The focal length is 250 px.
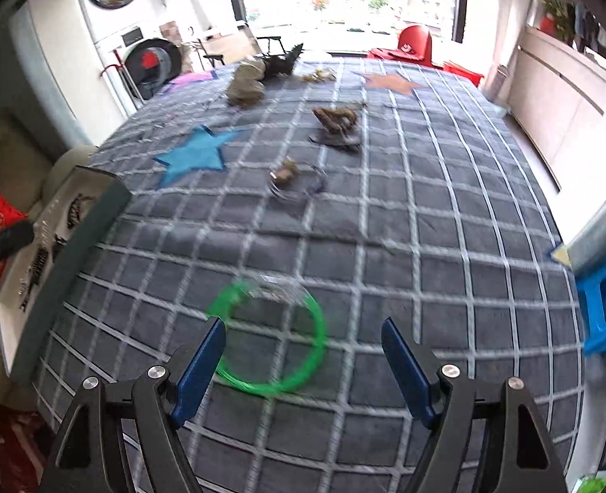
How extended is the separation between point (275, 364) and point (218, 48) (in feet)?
6.111

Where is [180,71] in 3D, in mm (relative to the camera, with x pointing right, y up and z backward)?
(-935, 1355, -1416)

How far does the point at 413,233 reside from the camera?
0.605ft

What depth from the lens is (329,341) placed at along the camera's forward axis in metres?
0.149

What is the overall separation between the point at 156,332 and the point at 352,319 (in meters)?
0.144

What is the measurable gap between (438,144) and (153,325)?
0.337m

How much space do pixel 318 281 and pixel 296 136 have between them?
0.179 meters

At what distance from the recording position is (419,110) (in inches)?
11.45

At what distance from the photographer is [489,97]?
1.244 metres

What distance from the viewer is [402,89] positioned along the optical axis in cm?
33.3

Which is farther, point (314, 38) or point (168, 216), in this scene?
point (314, 38)

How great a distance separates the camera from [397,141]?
249mm

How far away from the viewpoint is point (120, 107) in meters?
0.932

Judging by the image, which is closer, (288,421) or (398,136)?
(288,421)

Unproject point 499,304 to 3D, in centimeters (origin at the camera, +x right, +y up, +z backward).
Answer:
(15.0, -4.2, -14.4)

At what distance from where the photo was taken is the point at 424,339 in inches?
5.57

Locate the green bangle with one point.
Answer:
[269,337]

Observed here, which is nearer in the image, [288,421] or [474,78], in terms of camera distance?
[288,421]
